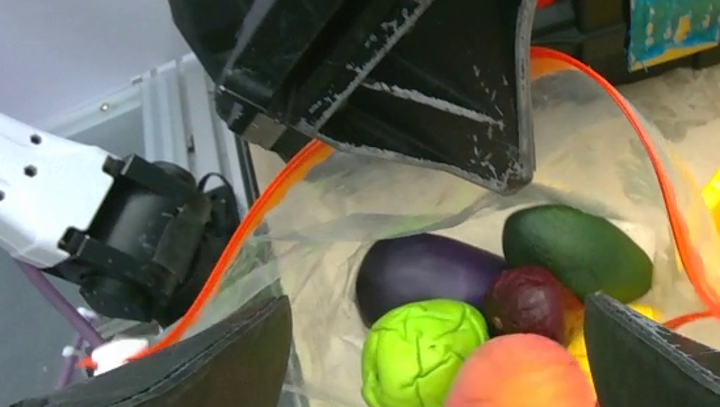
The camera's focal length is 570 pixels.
Query: Figure out whether point (x=268, y=261) or point (x=62, y=255) is nearer the camera. Use a full sentence.
Result: In the comparison between point (x=62, y=255) and point (x=268, y=261), the closer to the camera is point (x=62, y=255).
Query: Give an estimate of the distance between point (x=431, y=22) and point (x=34, y=233). Use a full sentence.
Result: The actual distance between point (x=431, y=22) and point (x=34, y=233) is close to 26.6 centimeters.
Query: Which of these is closer to the viewer: point (x=34, y=233) or point (x=431, y=22)? Use a full sentence.
Result: Between point (x=34, y=233) and point (x=431, y=22), the one closer to the camera is point (x=431, y=22).
Query: What distance is point (x=457, y=184) from the camera at? Use a full sentence.
Result: The camera depth at point (x=457, y=184) is 45.1 centimeters.
